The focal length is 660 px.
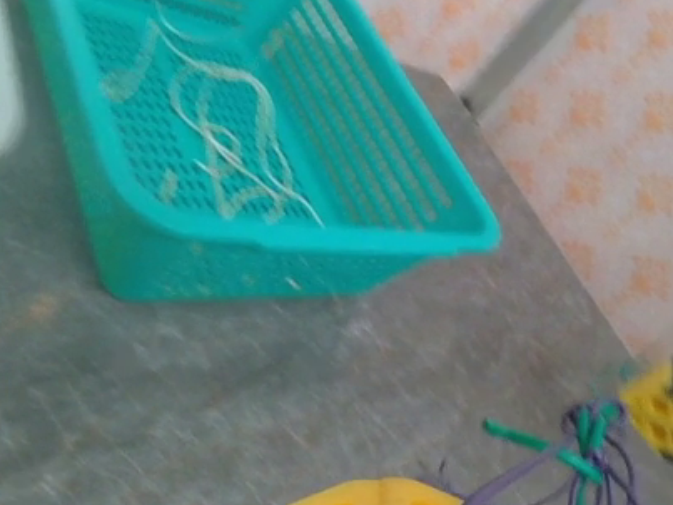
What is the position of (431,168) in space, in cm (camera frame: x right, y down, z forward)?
(6.8, -5.9, 46.2)

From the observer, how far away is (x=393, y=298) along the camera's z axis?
499 millimetres

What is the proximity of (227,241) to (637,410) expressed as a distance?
0.268 m

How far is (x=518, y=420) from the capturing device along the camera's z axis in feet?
1.600

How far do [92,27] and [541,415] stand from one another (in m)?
0.452

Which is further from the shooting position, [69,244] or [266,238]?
[69,244]

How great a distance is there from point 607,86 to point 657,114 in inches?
2.95

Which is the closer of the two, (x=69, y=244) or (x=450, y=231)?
(x=69, y=244)

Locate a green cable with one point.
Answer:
[525,438]

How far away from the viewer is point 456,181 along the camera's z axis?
0.448 meters

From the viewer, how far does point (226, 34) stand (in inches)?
23.25

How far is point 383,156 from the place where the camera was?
0.492 m

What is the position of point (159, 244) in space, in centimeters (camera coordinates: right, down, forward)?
(-8.0, -0.3, 30.3)

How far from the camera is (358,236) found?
1.111 feet

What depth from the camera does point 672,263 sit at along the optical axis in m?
0.718

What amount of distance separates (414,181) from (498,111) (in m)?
0.482

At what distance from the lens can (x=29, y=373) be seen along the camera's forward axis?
31.0 centimetres

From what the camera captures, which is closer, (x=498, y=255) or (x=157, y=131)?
(x=157, y=131)
